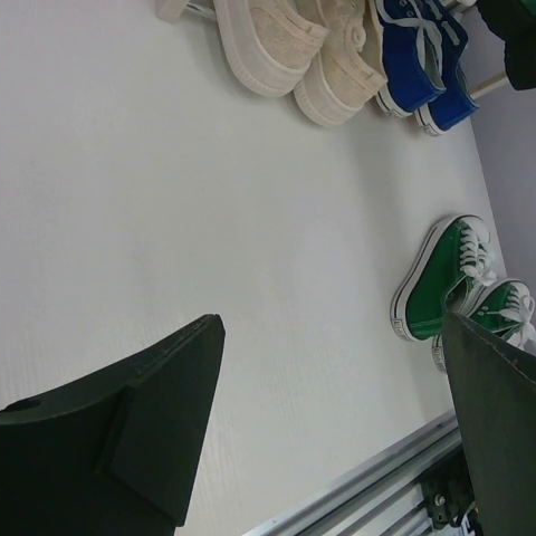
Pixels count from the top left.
Before grasping, the arm should get the sneaker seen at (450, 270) into the image centre. Should the camera yaw right or left? Answer: Right.
Would you be wrong to say the sneaker is in neither the centre nor the left of the picture? Answer: No.
